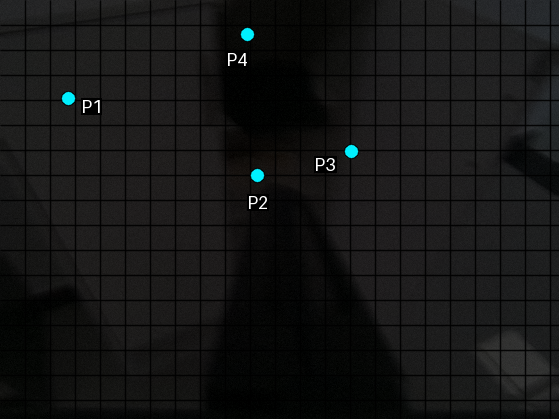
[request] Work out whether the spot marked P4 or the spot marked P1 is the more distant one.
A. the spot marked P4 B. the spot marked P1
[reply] A. the spot marked P4
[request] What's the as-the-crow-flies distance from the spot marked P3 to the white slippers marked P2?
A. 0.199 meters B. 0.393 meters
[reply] A. 0.199 meters
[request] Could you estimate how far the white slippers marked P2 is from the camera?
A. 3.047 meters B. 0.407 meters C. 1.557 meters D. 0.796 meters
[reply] D. 0.796 meters
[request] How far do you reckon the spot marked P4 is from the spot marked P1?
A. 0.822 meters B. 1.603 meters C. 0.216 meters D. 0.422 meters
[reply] D. 0.422 meters
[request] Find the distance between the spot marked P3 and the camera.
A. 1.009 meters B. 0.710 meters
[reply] B. 0.710 meters
